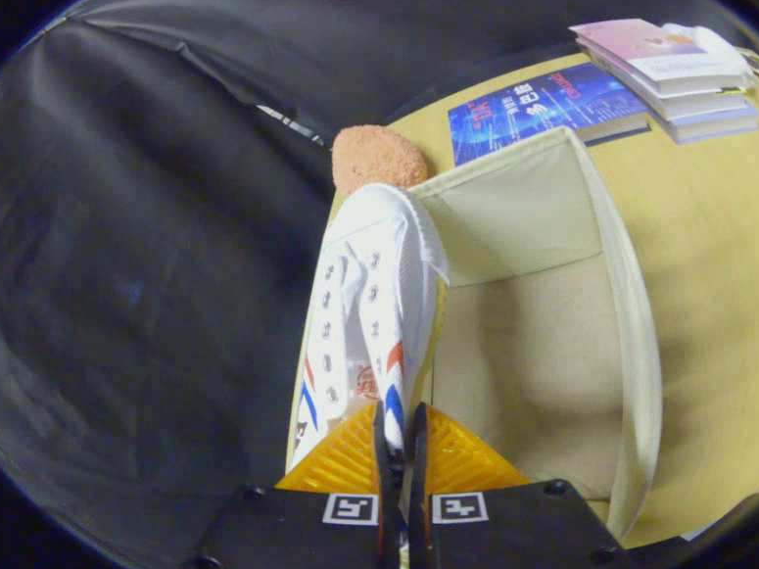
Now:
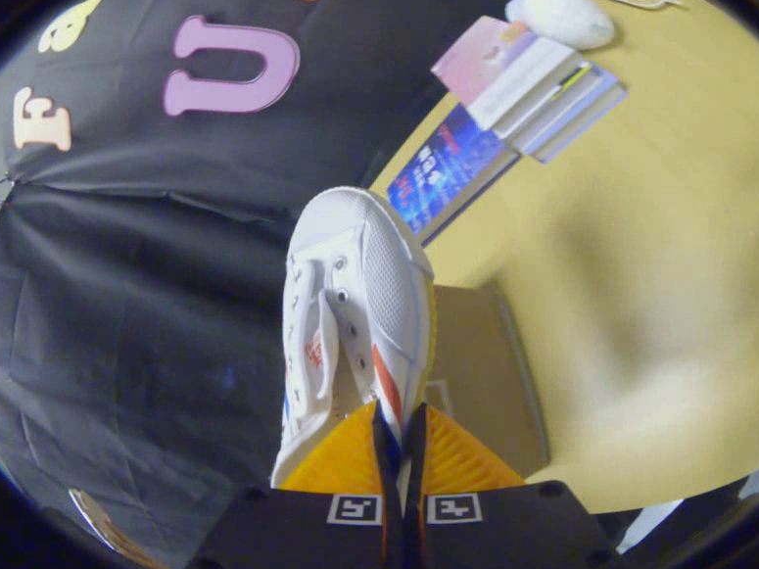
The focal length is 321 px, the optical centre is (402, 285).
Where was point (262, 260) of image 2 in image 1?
[241, 145]
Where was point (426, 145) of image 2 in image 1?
[526, 83]
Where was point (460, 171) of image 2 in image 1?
[580, 112]
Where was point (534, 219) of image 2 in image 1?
[657, 189]
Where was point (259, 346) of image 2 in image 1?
[189, 246]
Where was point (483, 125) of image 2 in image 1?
[650, 75]
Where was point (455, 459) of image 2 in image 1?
on the gripper
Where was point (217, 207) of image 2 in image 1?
[225, 80]
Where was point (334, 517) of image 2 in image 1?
on the gripper
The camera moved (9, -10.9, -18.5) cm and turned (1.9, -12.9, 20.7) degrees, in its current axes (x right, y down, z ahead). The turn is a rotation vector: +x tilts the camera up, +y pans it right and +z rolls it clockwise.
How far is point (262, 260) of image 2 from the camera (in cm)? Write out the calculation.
In image 1: (241, 145)
Lens distortion: too large to triangulate
Estimated depth: about 83.6 cm
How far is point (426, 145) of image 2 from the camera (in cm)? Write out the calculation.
In image 1: (526, 83)
Lens distortion: too large to triangulate
Estimated depth: about 52.0 cm
